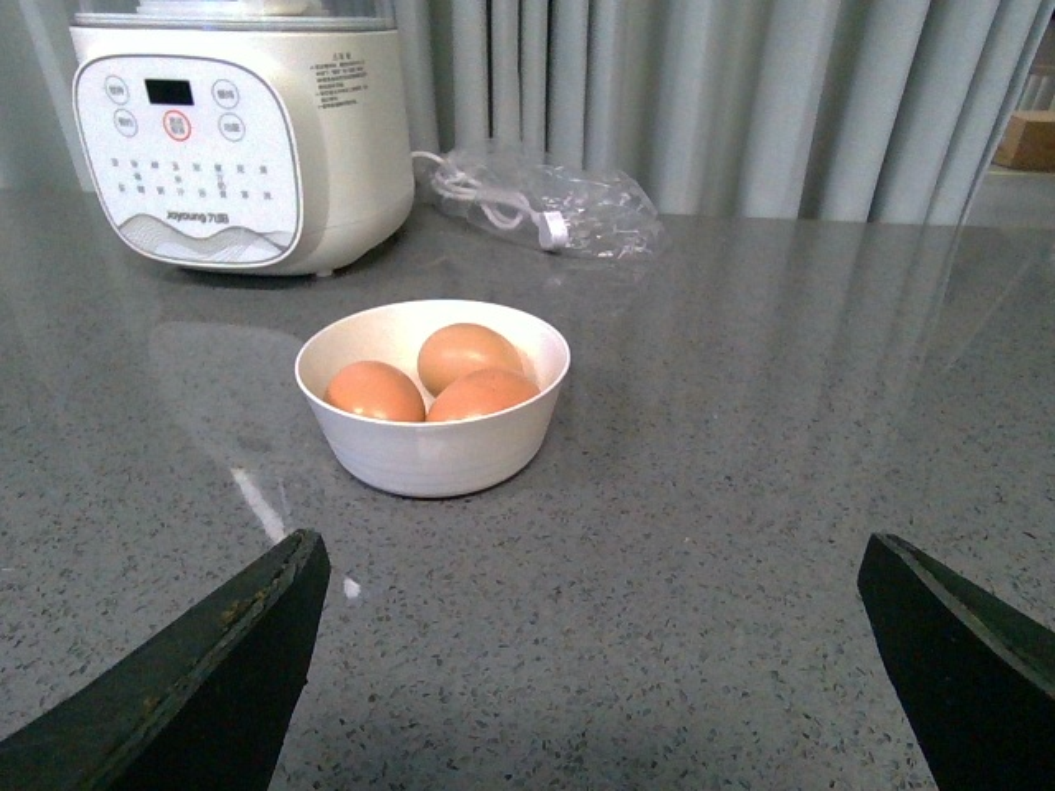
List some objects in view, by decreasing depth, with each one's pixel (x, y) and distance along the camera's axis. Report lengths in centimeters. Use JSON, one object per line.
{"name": "clear plastic bag", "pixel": [510, 193], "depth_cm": 59.8}
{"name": "white soy milk maker", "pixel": [271, 137], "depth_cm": 40.7}
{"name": "brown egg", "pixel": [454, 351], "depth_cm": 30.5}
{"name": "brown egg", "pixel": [370, 389], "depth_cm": 26.9}
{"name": "brown egg", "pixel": [480, 393], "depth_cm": 26.4}
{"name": "white bowl", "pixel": [442, 460], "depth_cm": 25.3}

